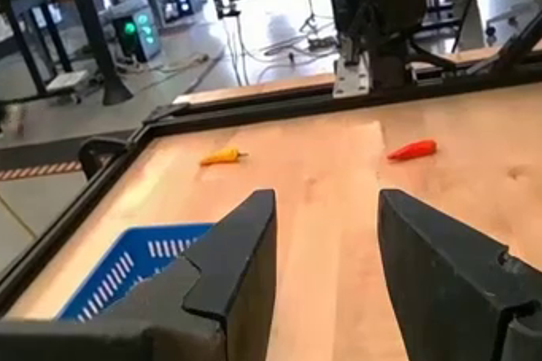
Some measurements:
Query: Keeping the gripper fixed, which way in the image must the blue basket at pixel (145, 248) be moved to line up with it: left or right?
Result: right
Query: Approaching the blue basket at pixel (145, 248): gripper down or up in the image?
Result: down
